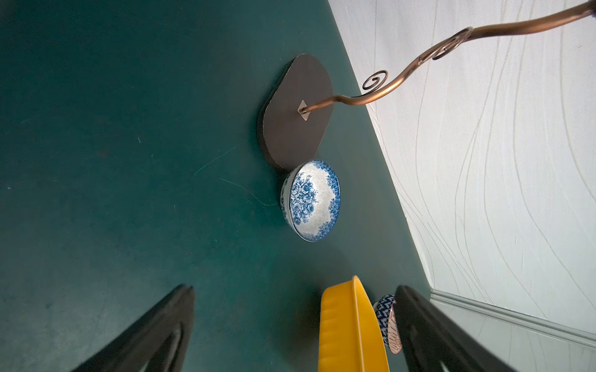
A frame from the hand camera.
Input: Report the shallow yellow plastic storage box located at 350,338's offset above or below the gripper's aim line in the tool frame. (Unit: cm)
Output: About 19.6 cm down.
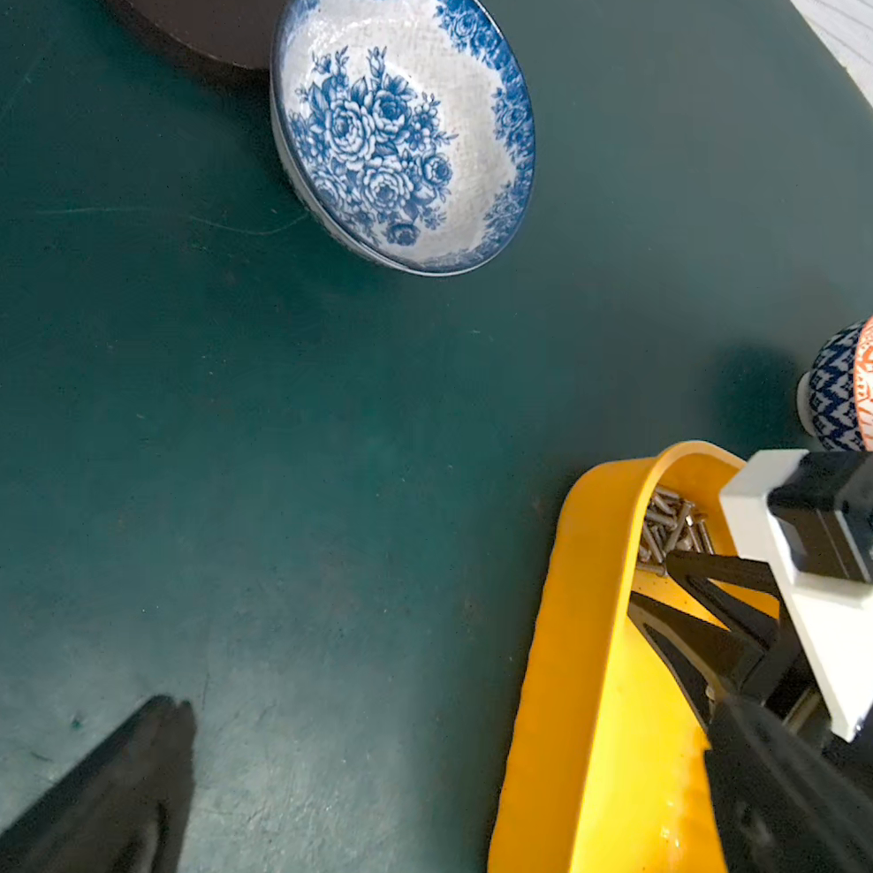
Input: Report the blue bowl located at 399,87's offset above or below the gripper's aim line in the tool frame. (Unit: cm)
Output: About 8.5 cm up.
